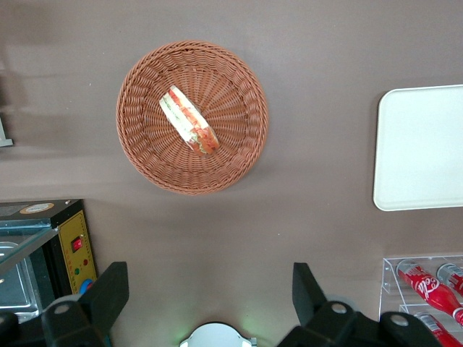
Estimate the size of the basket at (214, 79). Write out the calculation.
Real span: about 28.9 cm
Opposite edges: (192, 40), (192, 194)
Span in the image = 194 - 40 = 154 px
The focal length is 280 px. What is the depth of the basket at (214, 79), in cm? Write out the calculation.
Distance = focal length * real span / span in the image = 280 * 28.9 / 154 = 52.5 cm
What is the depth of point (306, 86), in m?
0.57
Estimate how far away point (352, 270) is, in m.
0.68
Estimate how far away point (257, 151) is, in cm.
55.4
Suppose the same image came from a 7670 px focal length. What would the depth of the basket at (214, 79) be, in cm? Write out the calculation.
Distance = focal length * real span / span in the image = 7670 * 28.9 / 154 = 1439.4 cm
